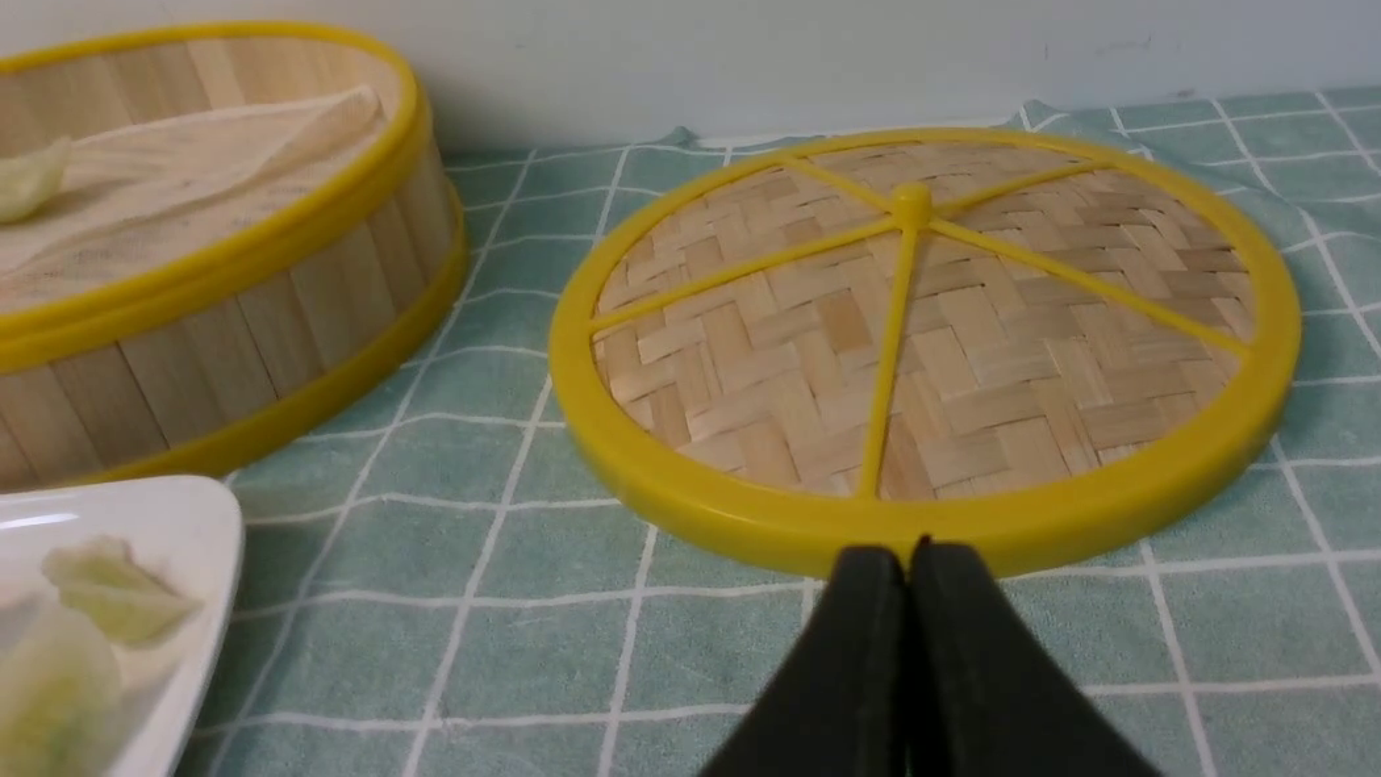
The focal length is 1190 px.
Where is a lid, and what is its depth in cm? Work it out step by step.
Pixel: (914, 318)
Endpoints: (589, 337), (1293, 298)
Apparent size = √((1293 - 589)² + (337 - 298)²) = 705 px
Physical size ≈ 23.5 cm
Distance from the camera = focal length · physical size / apparent size = 1190 · 23.5 / 705 = 39.7 cm
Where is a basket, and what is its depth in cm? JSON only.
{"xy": [230, 272], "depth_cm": 35.0}
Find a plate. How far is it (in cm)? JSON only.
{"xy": [172, 516], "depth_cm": 33.0}
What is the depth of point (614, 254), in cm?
44.9
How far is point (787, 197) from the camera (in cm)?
46.4
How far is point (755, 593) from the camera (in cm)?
32.3
